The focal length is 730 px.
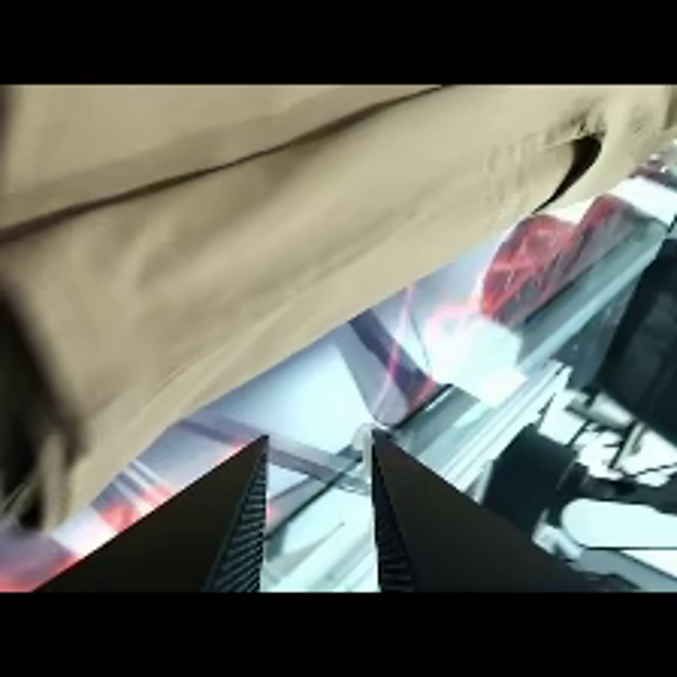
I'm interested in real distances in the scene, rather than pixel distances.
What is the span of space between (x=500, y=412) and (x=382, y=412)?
1.042 feet

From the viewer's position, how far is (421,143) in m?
0.36

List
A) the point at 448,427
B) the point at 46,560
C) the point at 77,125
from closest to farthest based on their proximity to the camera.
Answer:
1. the point at 77,125
2. the point at 46,560
3. the point at 448,427

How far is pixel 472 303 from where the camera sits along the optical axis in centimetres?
58.7

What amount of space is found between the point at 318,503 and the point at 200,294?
25.6cm

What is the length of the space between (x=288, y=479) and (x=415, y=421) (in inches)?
7.66

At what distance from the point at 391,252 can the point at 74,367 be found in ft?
0.66

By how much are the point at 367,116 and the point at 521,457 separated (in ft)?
1.94

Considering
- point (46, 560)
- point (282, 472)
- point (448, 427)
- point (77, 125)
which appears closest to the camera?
point (77, 125)

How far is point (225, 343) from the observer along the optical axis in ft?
1.04

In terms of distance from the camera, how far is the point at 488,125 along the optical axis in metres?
0.41

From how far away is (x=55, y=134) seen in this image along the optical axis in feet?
0.67

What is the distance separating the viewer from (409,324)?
0.49 meters

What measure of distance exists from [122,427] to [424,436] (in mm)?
388

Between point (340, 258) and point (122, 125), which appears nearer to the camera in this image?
point (122, 125)

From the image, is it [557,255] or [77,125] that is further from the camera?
[557,255]

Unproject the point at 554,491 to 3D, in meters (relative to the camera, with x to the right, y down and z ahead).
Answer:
(0.263, 0.155, 0.800)

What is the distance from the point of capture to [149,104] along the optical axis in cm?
22.4

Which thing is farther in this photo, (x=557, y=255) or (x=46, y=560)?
(x=557, y=255)

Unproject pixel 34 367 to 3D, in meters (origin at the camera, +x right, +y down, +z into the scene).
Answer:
(-0.092, 0.006, 0.239)

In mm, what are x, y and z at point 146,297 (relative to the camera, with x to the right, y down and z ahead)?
(-61, -19, 264)

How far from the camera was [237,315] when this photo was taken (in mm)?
315

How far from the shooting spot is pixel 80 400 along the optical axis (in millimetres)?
263
